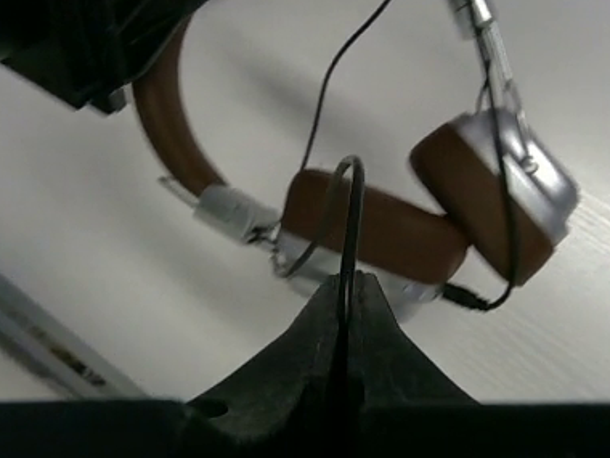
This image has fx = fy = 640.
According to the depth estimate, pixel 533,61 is 41.6 cm from the camera.
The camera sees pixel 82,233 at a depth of 45.4 cm.
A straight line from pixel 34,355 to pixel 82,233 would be 8.7 cm long.
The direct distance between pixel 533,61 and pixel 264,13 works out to 19.3 cm.
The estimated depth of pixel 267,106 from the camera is 44.3 cm.
